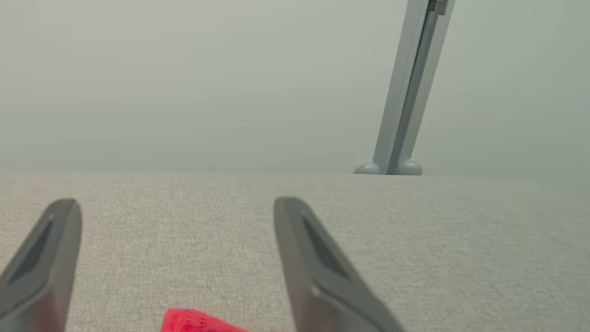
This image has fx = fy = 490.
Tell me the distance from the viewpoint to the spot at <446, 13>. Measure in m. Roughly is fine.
Roughly 0.74m.
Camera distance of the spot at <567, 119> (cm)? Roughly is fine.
Roughly 86cm.
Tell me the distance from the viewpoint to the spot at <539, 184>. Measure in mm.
Roughly 511mm.
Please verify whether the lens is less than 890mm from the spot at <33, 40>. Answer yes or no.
Yes.
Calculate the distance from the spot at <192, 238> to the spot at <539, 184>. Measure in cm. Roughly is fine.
Roughly 34cm.
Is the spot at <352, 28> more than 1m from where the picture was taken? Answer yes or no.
No.
